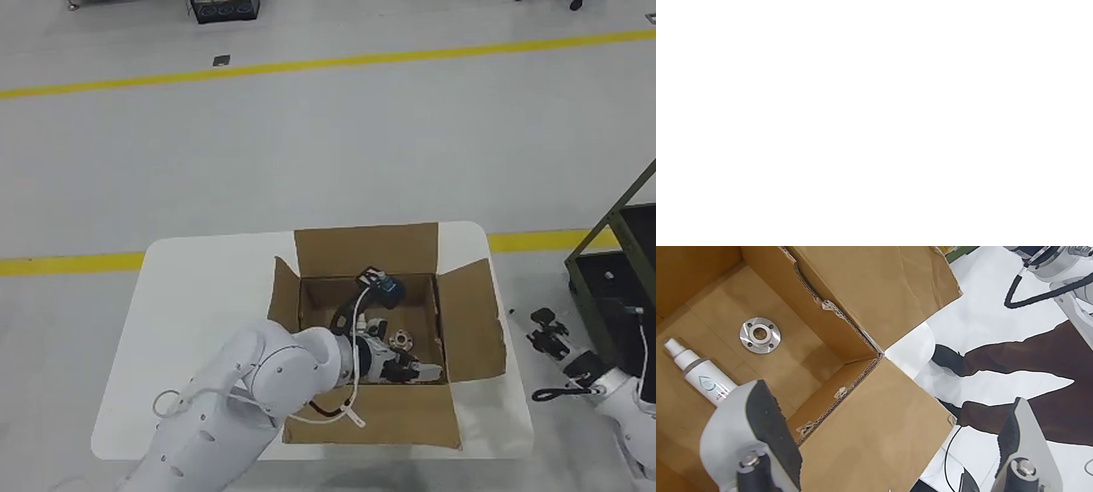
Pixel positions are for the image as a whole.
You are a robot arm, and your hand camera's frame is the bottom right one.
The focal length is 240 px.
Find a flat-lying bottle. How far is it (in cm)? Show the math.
Location: (700, 374)
Opposite edges: (686, 380), (705, 359)
Size in pixels = sqrt((705 - 686)^2 + (380 - 359)^2) = 28 px
Physical size ≈ 3.8 cm
Depth = focal length * physical size / size in pixels = 240 * 3.8 / 28 = 32.6 cm
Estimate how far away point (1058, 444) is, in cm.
192.2
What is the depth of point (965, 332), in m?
1.406
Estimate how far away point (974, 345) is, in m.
1.427
